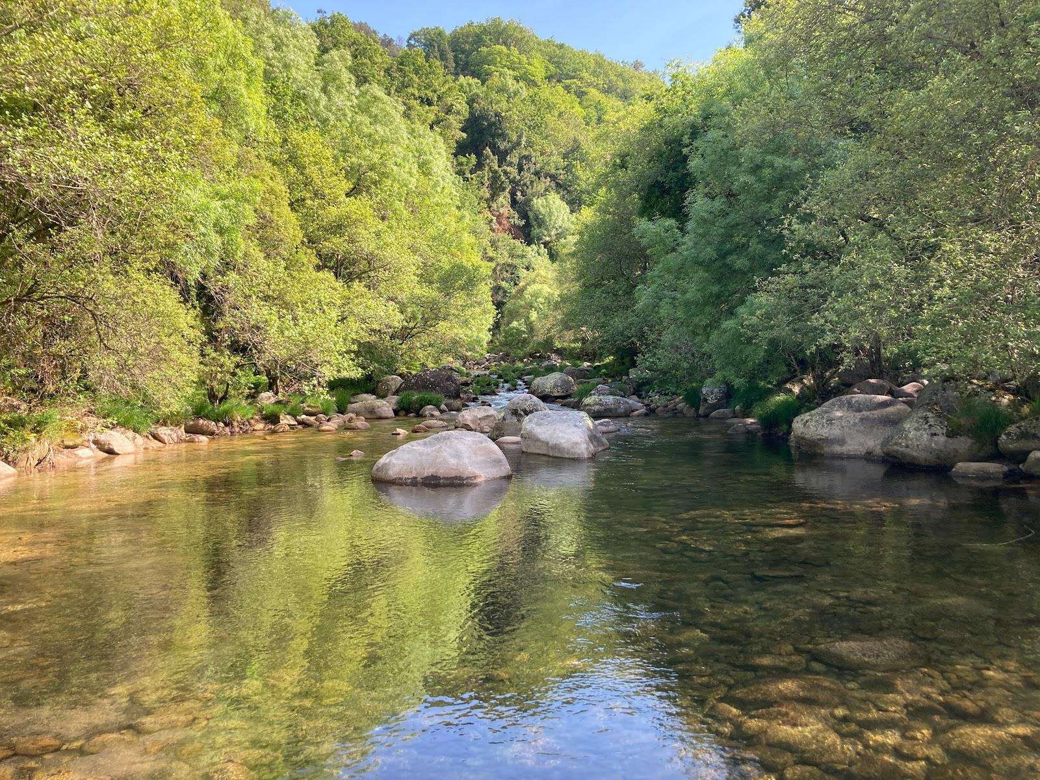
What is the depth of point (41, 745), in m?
5.23
